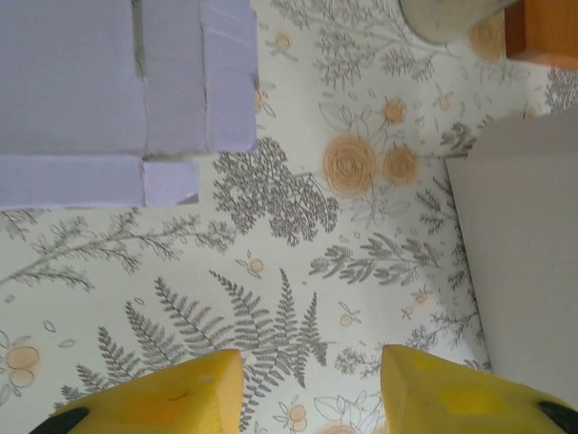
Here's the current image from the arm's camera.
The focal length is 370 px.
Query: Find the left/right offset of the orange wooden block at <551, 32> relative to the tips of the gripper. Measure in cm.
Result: Right: 20.0 cm
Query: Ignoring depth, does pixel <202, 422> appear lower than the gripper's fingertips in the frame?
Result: Yes
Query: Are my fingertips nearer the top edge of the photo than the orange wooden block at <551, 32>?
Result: No
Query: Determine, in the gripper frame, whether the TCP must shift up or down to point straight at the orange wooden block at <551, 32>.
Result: Up
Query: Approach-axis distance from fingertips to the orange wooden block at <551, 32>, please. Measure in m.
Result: 0.276 m
